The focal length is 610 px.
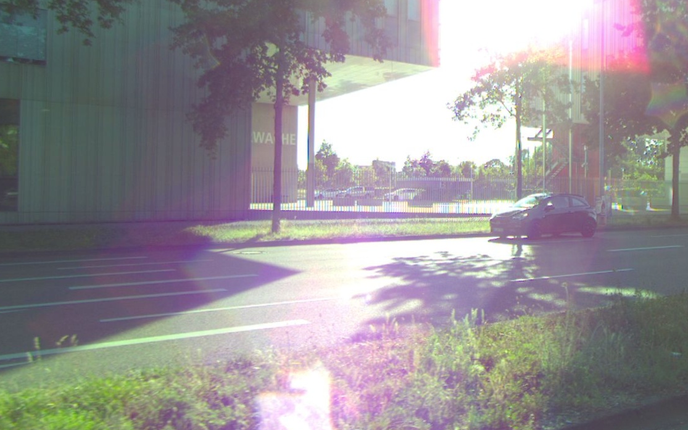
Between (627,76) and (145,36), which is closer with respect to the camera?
(145,36)

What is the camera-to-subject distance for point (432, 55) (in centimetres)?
2936

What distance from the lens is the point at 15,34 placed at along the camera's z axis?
21873 mm

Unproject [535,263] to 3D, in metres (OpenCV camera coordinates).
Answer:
(3.58, 0.87, 11.12)

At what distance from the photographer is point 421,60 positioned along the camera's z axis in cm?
2909

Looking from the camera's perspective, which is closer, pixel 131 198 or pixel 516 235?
pixel 516 235

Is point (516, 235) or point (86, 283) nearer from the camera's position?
point (86, 283)

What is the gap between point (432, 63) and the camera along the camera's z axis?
2941cm

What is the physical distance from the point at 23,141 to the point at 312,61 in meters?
10.3

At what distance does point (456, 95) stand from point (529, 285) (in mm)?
15932

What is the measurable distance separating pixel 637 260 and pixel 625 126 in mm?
17559

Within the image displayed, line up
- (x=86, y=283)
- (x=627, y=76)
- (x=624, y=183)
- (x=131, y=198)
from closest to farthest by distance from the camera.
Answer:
(x=86, y=283) < (x=131, y=198) < (x=627, y=76) < (x=624, y=183)

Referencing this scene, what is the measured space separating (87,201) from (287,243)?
10394 millimetres

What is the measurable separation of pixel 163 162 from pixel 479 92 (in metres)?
12.5

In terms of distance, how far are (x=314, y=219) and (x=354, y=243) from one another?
23.0 ft

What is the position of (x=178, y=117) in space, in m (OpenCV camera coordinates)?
(-6.31, -3.65, 24.16)

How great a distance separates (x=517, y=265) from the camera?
10692mm

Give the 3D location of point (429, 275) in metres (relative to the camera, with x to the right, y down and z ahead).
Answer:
(1.37, 0.91, 9.57)

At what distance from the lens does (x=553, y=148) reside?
182 feet

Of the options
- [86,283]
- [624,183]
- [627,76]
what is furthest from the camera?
[624,183]

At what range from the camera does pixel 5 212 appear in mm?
21893

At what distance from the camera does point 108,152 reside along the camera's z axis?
2318 cm

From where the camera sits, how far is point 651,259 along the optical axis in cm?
1132
